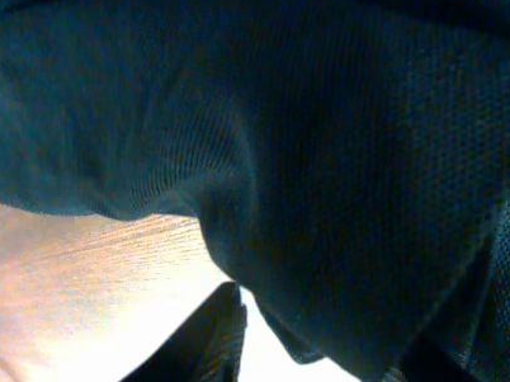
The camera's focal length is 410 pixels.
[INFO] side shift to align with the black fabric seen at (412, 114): right 18 millimeters
